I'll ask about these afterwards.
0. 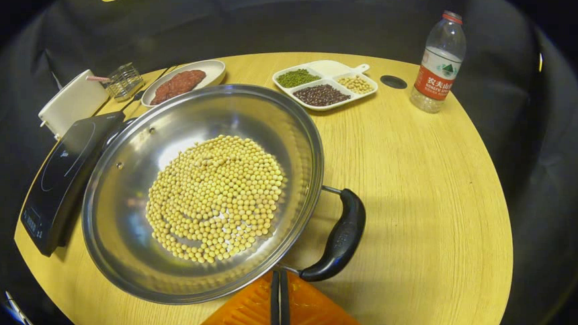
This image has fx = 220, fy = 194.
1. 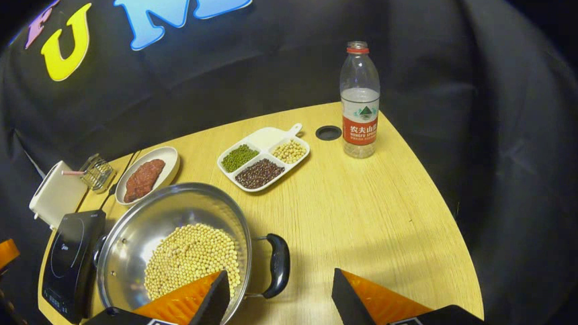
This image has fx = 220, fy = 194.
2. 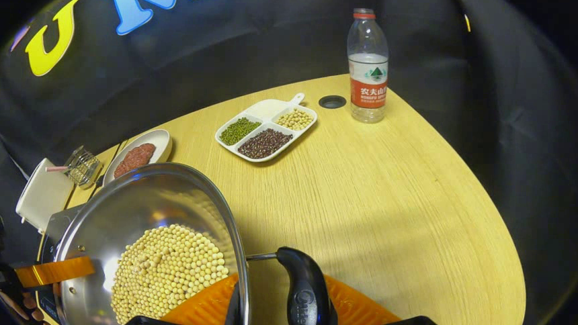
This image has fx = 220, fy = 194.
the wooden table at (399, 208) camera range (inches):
9
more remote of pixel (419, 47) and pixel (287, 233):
pixel (419, 47)
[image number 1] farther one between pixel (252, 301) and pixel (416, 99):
pixel (416, 99)
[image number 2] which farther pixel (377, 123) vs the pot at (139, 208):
pixel (377, 123)
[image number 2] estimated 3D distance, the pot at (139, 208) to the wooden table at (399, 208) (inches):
12
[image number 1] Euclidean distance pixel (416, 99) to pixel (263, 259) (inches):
23
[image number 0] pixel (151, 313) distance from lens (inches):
6
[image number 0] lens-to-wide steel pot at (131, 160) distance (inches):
9
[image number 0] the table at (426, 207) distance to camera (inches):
8
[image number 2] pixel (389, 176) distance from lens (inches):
10
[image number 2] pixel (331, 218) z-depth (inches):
9
